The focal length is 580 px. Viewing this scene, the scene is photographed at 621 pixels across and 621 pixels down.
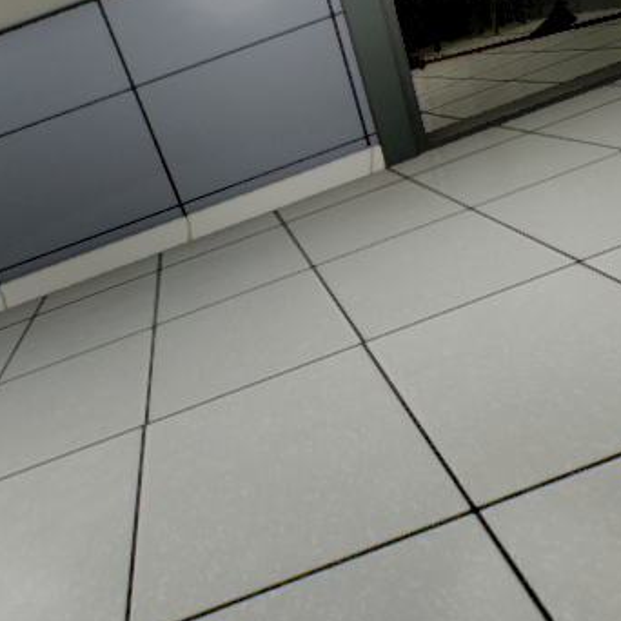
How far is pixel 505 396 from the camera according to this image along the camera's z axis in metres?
1.02

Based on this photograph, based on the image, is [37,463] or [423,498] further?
[37,463]

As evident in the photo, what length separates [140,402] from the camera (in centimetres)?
134

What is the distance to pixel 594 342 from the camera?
1.07m

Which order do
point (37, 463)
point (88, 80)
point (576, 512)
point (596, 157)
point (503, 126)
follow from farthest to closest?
point (503, 126)
point (88, 80)
point (596, 157)
point (37, 463)
point (576, 512)

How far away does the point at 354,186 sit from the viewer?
2.33 metres

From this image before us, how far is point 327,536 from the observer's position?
2.85 feet

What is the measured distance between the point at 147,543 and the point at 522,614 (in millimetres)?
550

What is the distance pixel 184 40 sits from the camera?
206 centimetres

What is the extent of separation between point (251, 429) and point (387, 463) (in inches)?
11.5

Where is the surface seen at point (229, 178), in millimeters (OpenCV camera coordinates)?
(-339, -545, 2312)

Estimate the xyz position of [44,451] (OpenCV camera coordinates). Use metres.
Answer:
(-0.59, 0.31, 1.27)

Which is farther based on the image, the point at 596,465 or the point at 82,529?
the point at 82,529

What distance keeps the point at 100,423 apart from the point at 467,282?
898 millimetres

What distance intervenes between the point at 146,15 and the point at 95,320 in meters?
1.13

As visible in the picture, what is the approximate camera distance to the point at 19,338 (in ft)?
6.38

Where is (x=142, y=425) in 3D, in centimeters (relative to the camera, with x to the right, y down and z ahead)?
(-37, 24, 125)

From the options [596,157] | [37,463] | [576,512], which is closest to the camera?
[576,512]

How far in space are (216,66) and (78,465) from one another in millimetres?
1575

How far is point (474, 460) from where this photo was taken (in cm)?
92

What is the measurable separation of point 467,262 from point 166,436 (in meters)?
0.82

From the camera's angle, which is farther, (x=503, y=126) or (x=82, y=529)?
(x=503, y=126)

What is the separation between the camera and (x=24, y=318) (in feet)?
6.95
